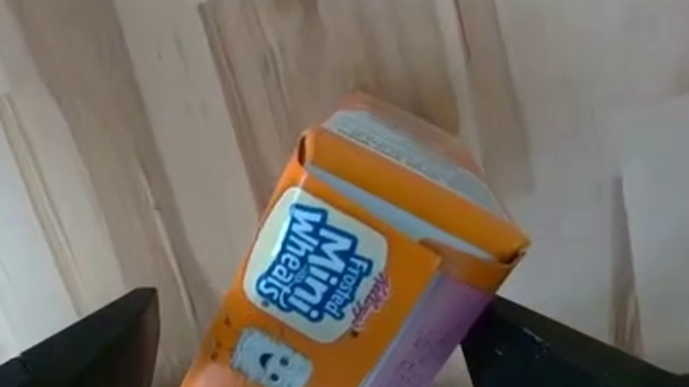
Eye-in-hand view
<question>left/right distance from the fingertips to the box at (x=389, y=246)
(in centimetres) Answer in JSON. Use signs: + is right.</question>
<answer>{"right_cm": 1.0}</answer>
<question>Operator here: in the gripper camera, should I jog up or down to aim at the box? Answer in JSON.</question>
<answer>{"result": "up"}</answer>
